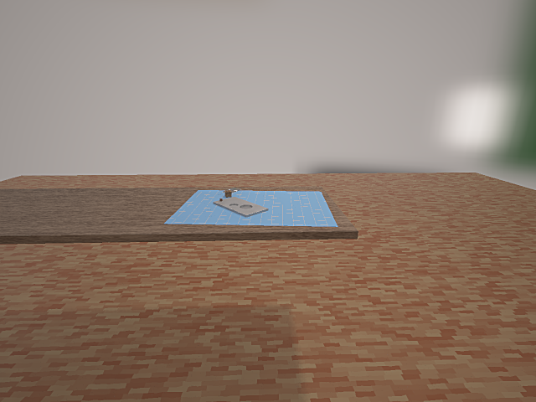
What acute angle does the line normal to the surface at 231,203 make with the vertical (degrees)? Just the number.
1

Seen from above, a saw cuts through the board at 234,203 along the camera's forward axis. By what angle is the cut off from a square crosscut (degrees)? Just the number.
47

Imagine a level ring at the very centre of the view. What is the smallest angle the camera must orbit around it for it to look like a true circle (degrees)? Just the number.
72

